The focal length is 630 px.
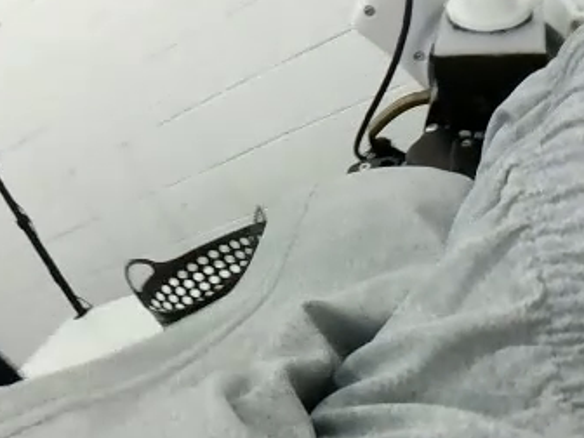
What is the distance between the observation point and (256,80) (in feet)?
5.454

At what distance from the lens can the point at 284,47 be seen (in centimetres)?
160.6

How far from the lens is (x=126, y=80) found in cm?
175.0

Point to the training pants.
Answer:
[372, 416]

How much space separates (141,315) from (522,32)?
1.297 m

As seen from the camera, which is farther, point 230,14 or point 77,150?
point 77,150

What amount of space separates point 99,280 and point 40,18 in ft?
3.047

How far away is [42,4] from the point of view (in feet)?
5.539

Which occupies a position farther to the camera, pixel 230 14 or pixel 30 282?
pixel 30 282

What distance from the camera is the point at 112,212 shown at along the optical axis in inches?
77.48

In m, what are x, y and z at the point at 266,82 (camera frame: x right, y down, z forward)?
(-0.062, -0.365, 1.655)

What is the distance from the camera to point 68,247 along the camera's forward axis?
208.4cm

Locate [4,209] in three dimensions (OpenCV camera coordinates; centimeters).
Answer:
(-101.8, -4.5, 207.2)

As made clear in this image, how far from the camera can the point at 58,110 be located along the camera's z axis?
1.842 meters

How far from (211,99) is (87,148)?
1.491ft

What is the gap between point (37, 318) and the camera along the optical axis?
229.4 cm

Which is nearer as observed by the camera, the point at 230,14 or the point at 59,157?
the point at 230,14

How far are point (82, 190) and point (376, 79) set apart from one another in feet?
3.308
